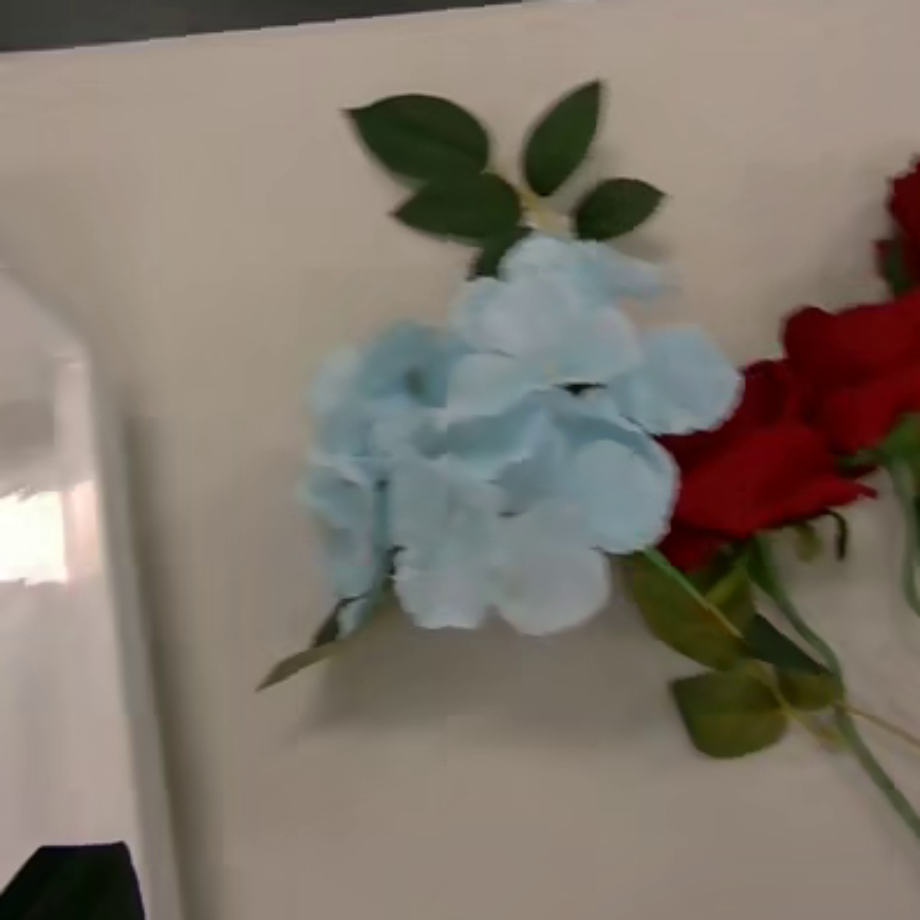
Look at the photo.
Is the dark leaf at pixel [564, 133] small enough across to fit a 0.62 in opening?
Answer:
no
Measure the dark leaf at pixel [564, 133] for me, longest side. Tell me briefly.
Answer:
Around 2.2 in long.
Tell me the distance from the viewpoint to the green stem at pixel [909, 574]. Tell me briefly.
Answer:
15.0 in from the camera.
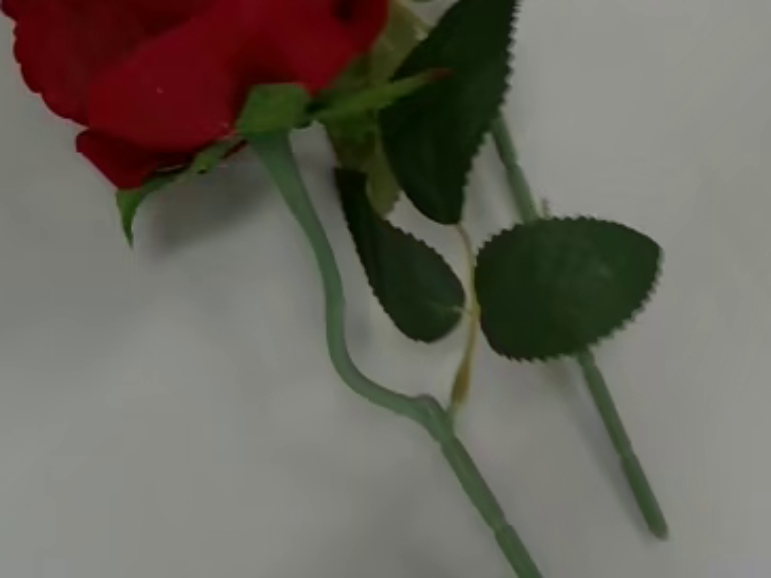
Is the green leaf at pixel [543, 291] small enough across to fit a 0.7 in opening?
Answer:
no
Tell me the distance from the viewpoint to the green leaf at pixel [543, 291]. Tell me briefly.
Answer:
7.6 in from the camera.
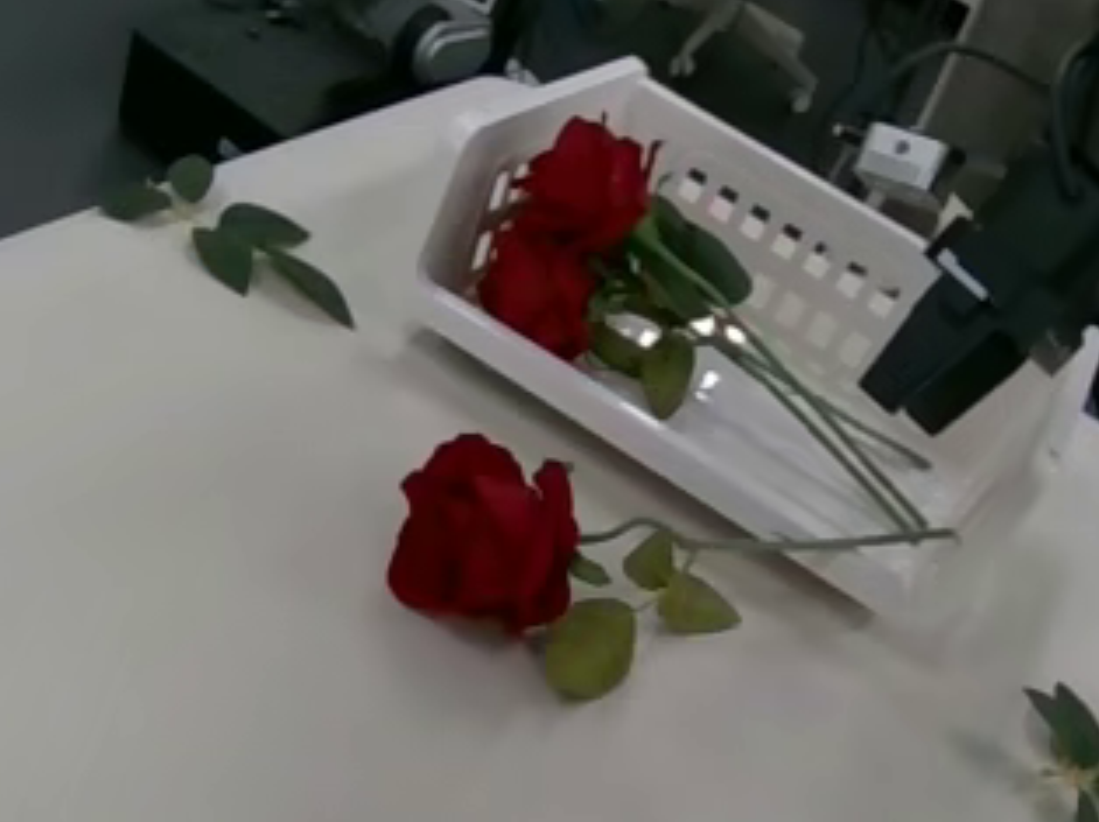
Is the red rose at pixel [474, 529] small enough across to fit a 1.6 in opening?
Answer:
no
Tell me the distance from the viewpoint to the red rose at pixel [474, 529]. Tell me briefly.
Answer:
23.0 in from the camera.
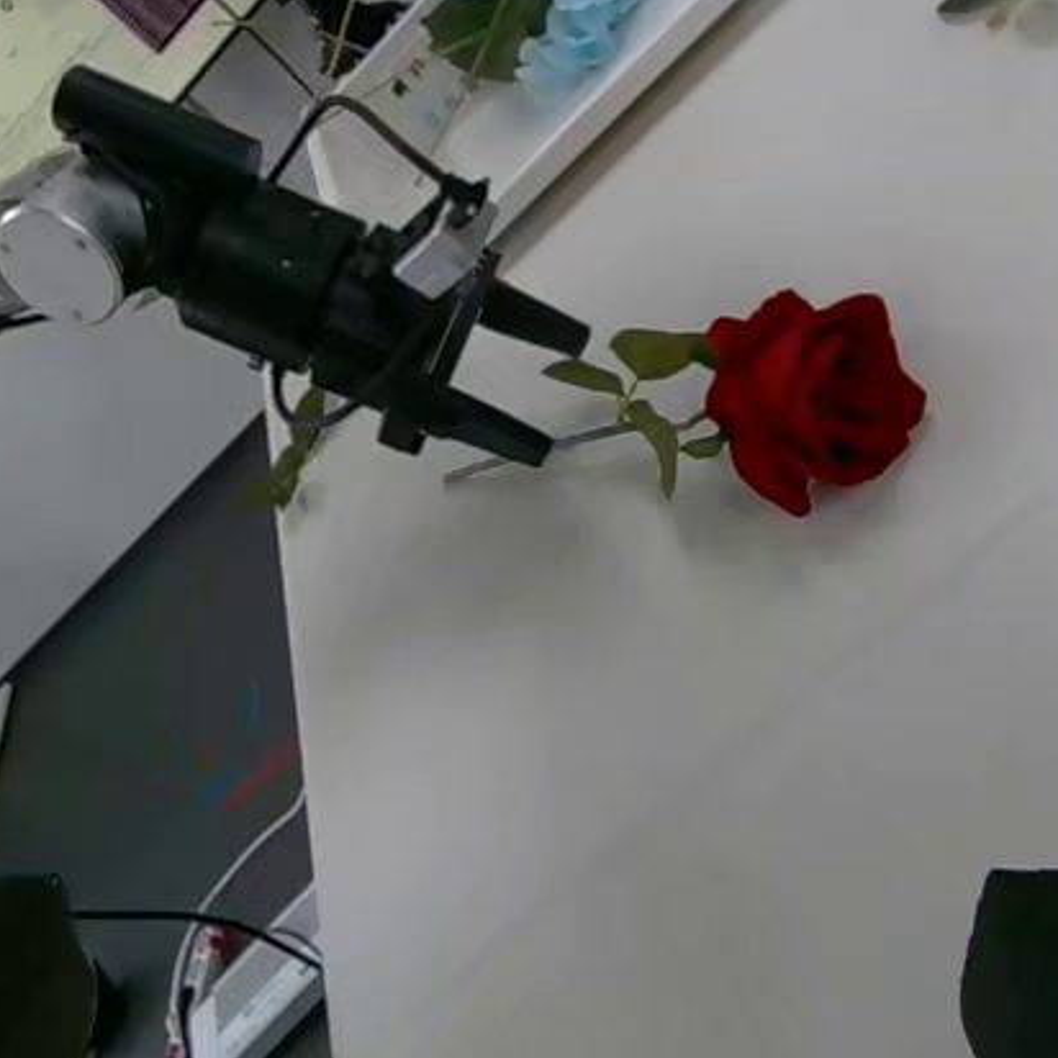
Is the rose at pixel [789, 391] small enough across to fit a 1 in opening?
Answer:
no
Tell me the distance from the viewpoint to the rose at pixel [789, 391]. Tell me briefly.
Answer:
15.6 in from the camera.
